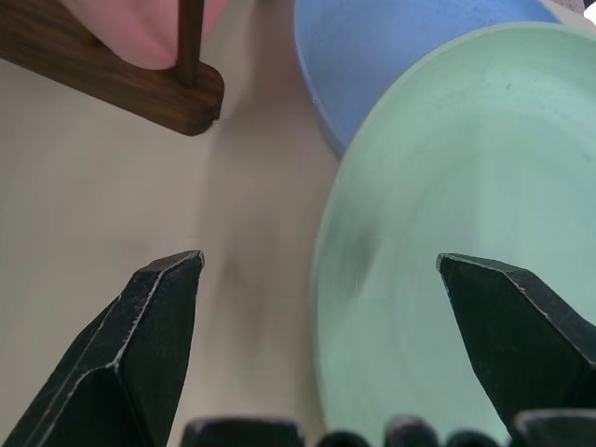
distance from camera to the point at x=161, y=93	6in
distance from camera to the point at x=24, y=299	4in
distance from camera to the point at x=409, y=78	5in
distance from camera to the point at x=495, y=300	3in
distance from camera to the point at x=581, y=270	6in
